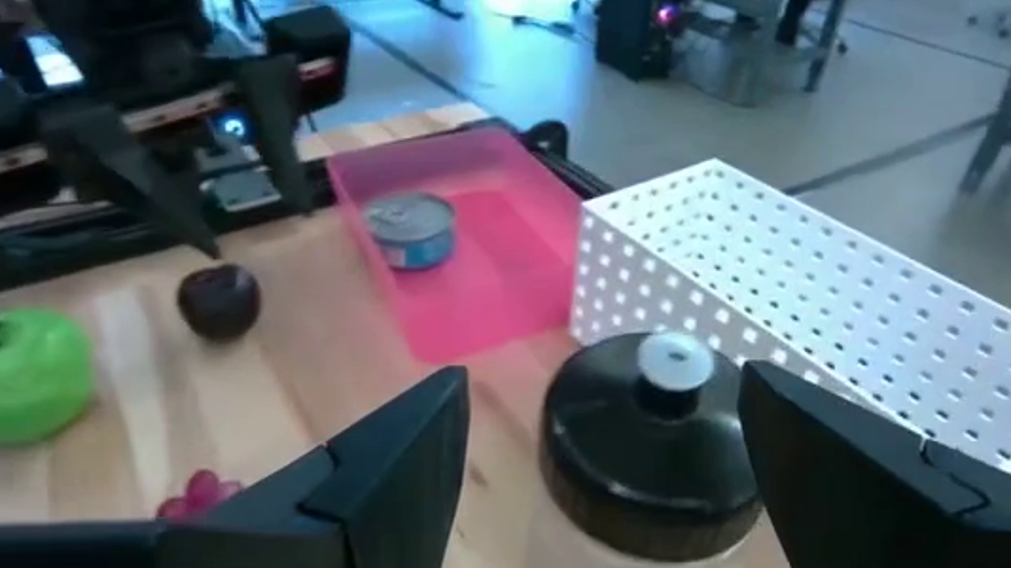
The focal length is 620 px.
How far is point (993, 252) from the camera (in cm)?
233.1
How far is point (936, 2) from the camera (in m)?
5.217
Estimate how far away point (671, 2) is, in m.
3.417
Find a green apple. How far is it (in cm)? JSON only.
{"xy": [25, 372], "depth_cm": 35.9}
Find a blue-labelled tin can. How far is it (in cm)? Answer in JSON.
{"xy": [407, 218], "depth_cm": 56.4}
